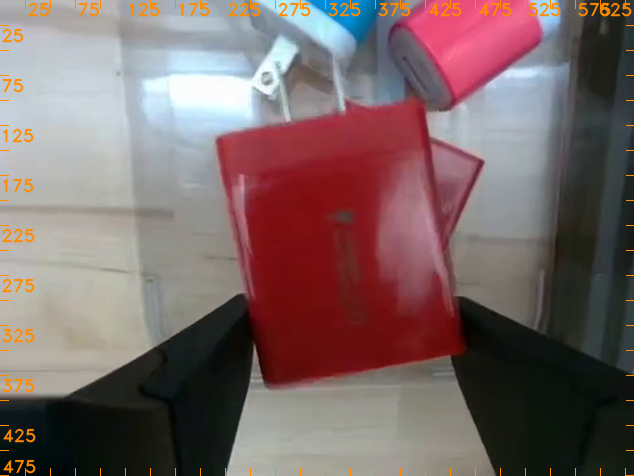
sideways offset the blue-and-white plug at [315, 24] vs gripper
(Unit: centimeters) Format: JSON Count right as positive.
{"right_cm": -1.0}
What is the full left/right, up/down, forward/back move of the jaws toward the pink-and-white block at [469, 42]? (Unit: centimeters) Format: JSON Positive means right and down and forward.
{"right_cm": 2.8, "down_cm": -6.5, "forward_cm": 2.0}
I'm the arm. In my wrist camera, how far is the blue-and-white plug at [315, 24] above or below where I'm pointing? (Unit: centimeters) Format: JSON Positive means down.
{"down_cm": -6.8}
